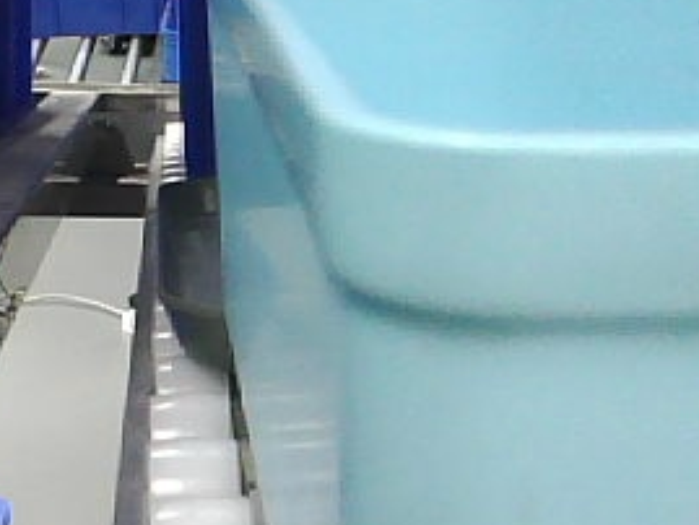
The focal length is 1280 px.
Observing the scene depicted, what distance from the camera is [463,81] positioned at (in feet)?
1.280

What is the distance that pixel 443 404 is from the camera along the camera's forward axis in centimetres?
14.3

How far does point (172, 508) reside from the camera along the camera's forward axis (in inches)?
12.87

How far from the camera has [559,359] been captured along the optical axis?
139mm

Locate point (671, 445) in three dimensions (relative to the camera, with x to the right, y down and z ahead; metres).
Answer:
(0.035, 0.020, 0.147)

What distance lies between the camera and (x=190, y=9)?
68.5 centimetres

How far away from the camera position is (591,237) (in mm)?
130

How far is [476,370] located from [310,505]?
6.8cm

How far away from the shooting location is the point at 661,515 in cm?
15.0

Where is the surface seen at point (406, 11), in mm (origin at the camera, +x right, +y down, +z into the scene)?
(16, -72, 373)

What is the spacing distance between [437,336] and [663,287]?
0.023 metres

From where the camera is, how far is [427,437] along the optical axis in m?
0.146

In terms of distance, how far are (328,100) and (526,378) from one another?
3.9 centimetres

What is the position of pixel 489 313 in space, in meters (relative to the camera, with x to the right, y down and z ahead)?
(0.014, 0.005, 0.134)

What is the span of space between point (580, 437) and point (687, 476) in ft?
0.047

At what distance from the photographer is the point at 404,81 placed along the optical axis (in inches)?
15.24

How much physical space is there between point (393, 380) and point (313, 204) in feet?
0.077

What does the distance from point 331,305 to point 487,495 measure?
2.8 cm
